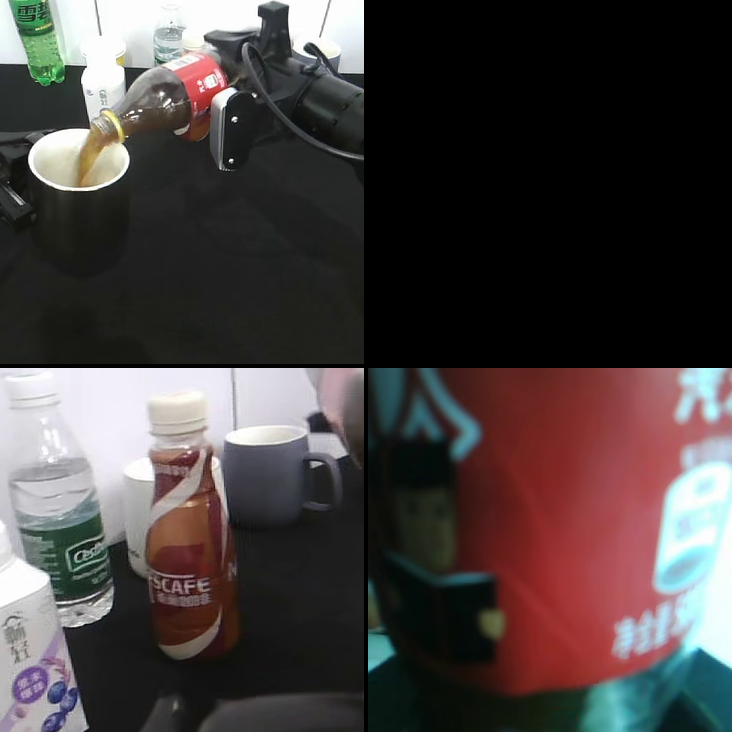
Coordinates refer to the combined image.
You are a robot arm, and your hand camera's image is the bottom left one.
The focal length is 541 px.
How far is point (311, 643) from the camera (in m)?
0.35
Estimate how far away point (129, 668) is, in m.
0.34
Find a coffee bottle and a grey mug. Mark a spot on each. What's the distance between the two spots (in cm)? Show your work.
Coffee bottle: at (188, 534), depth ≈ 30.6 cm
Grey mug: at (268, 472), depth ≈ 50.6 cm
Gap in the image plane ≈ 11.0 cm
Depth gap = 50.6 − 30.6 = 20.0 cm
Distance = √(gap in the image plane² + depth gap²) = √(11.0² + 20.0²) = 22.8 cm
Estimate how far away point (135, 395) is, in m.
0.51
